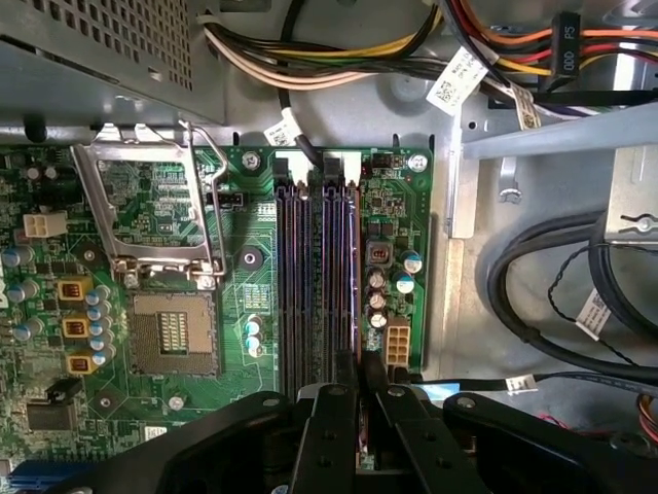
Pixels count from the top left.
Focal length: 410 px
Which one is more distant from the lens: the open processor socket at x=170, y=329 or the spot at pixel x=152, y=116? Of the open processor socket at x=170, y=329 and the spot at pixel x=152, y=116, the one with the larger depth is the open processor socket at x=170, y=329.
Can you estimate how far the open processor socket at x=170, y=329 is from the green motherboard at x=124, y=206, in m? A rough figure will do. The estimated distance from the open processor socket at x=170, y=329 to the green motherboard at x=124, y=206 is 0.06 meters.
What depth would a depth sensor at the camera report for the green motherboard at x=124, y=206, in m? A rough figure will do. The camera is separated from the green motherboard at x=124, y=206 by 0.18 meters.
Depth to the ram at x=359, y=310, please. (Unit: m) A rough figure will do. The distance from the camera to the ram at x=359, y=310 is 0.17 meters.
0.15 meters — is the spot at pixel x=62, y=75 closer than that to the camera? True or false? True.
